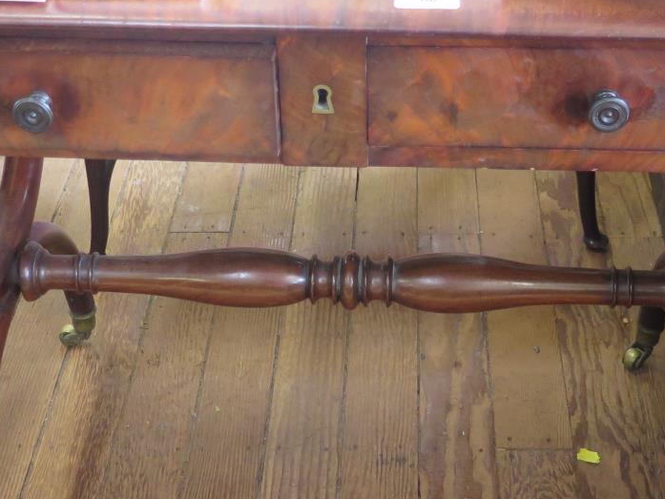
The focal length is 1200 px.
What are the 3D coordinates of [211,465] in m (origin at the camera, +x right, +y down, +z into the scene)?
(-0.16, 0.29, 1.62)

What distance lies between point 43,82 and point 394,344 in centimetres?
94

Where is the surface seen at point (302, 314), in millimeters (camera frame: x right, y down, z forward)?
(-46, 101, 1872)

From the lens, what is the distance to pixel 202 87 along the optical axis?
0.97 m

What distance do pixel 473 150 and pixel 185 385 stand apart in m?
0.86

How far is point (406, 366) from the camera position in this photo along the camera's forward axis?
177 cm

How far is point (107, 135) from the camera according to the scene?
1.00 m

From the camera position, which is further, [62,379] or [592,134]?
[62,379]

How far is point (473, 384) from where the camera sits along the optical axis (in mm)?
1737

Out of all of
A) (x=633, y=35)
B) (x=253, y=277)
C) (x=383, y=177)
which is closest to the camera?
(x=633, y=35)

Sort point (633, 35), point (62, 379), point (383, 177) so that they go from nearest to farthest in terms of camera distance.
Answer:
point (633, 35)
point (62, 379)
point (383, 177)

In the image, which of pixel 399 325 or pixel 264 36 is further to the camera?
pixel 399 325

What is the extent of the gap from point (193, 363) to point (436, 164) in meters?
0.85

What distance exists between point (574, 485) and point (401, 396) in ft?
0.92

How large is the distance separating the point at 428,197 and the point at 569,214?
244 millimetres

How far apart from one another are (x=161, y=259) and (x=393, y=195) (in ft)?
2.54

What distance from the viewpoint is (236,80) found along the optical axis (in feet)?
3.16

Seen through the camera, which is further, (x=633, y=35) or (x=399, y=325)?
(x=399, y=325)

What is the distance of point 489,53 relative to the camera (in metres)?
0.94

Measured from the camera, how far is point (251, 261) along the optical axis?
139 cm

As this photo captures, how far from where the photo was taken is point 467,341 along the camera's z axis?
1.82 metres

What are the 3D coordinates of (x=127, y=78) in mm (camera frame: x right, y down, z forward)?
(-165, -138, 968)

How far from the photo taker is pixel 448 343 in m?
1.81
